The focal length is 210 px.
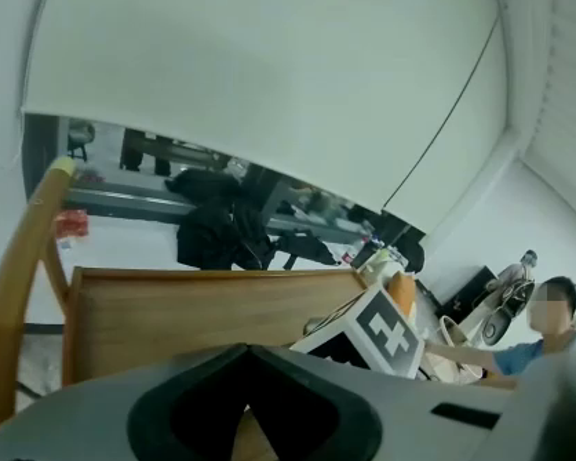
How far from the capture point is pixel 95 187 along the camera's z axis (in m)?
0.589

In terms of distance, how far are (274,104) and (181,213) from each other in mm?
532

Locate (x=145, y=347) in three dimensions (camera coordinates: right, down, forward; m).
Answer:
(-0.156, 0.133, 0.178)

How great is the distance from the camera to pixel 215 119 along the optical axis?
1.729 feet

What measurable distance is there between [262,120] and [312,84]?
202 mm

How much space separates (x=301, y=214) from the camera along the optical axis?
1.561m

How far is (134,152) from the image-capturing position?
106.7 cm

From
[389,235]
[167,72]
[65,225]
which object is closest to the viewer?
[167,72]

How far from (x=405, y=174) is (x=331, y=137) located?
0.732 metres

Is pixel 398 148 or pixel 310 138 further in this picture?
pixel 398 148

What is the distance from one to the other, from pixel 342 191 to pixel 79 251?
1088mm

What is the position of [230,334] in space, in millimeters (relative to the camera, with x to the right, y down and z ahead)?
(-75, 145, 260)

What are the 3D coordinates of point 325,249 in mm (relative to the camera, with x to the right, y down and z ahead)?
(216, 104, 1196)

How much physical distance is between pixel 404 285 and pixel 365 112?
0.931 meters

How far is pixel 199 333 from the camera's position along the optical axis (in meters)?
0.232

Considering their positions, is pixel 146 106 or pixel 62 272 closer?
pixel 62 272

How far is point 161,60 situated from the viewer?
1.180ft

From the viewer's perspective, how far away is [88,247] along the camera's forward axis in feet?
1.464

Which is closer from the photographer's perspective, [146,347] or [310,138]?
[146,347]

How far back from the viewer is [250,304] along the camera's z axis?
31.8 cm

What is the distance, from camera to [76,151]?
799mm

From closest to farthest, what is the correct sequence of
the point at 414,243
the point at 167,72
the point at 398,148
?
the point at 167,72, the point at 398,148, the point at 414,243

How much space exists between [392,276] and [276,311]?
1.132m
